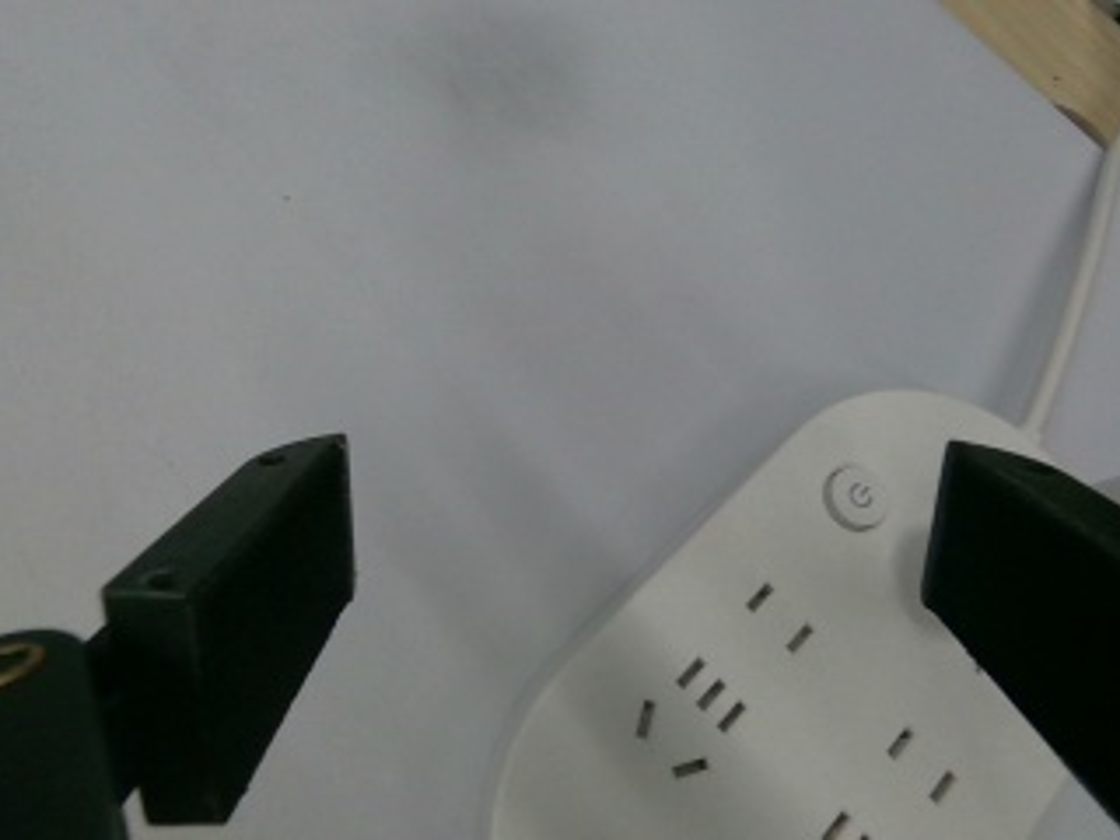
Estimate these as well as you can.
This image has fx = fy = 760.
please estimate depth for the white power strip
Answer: 6.7 in
